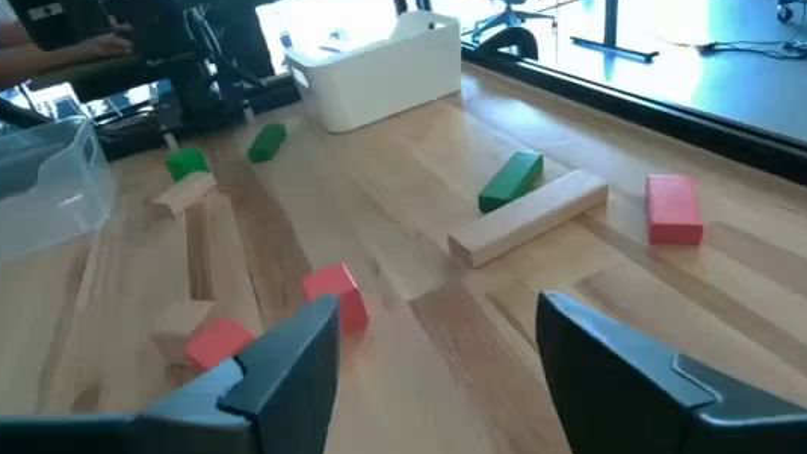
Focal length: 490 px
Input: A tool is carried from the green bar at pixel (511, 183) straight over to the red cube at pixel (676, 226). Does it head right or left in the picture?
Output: Right.
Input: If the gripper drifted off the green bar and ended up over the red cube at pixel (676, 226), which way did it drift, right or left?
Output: Right.
